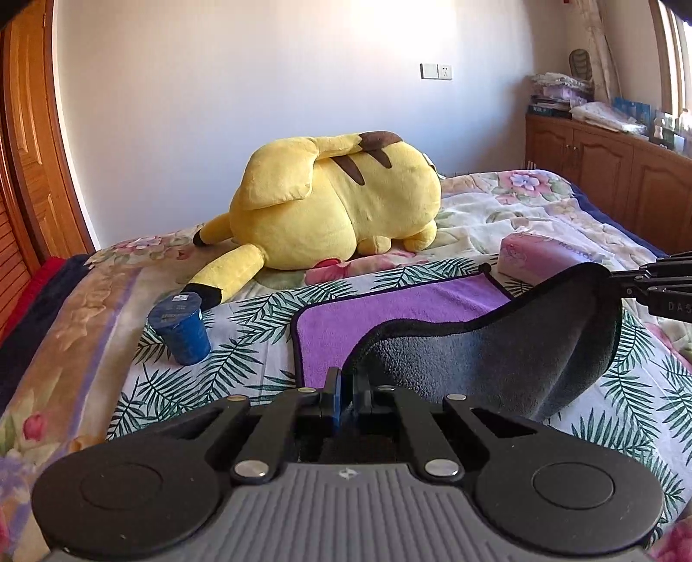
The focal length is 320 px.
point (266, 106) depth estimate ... 121.2 centimeters.
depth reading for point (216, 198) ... 139.5 centimeters.
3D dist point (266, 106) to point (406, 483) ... 151.2 centimeters.
